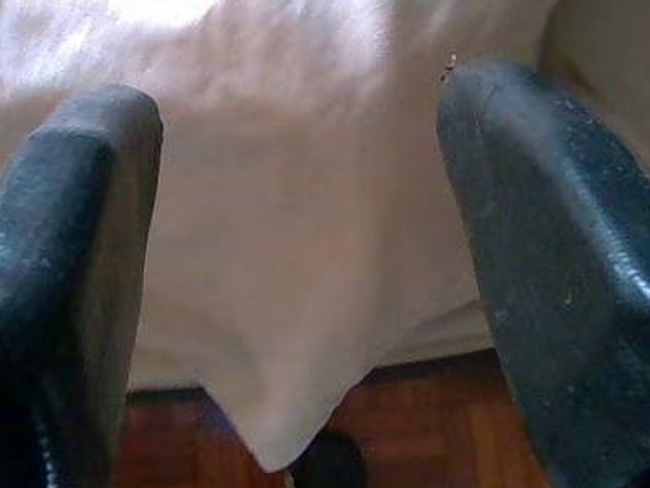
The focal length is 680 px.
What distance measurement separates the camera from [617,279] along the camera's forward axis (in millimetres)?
59

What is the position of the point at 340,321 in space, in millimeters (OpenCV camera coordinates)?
(5, 27, 239)

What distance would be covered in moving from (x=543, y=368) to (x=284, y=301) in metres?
0.170

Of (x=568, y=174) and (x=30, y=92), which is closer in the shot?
(x=568, y=174)

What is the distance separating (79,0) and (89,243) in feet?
0.419

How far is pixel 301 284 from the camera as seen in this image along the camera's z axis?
227 millimetres

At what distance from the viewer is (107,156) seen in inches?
2.71

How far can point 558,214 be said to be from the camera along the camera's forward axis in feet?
0.215

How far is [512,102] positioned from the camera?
77 mm

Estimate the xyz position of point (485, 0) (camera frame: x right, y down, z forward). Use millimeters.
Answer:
(44, -66, 178)

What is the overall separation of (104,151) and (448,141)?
50mm

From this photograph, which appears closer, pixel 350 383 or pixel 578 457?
pixel 578 457

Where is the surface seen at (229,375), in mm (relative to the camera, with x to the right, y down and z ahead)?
(-41, 55, 288)

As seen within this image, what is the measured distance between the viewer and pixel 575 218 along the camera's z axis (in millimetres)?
63

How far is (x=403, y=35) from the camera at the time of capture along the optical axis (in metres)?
0.164

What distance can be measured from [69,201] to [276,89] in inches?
4.18

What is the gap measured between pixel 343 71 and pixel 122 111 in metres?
0.090

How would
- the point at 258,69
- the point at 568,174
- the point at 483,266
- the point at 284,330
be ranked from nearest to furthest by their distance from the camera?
the point at 568,174 → the point at 483,266 → the point at 258,69 → the point at 284,330

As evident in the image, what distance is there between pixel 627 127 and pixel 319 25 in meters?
0.179

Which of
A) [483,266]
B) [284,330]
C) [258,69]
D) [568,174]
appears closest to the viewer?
[568,174]

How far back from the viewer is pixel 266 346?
265mm

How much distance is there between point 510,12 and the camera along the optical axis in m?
0.185
